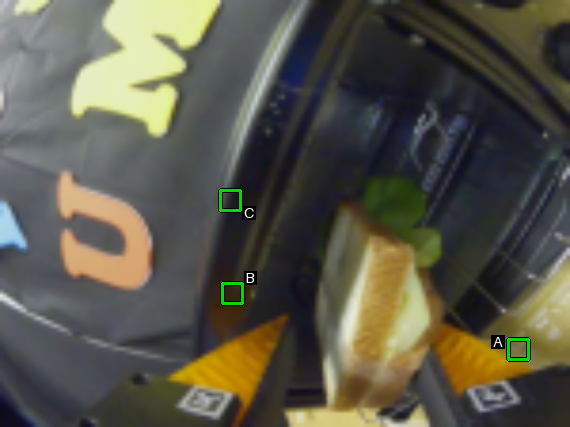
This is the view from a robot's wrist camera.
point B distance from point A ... 19 cm
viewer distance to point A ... 13 cm
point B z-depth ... 10 cm
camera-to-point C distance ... 8 cm
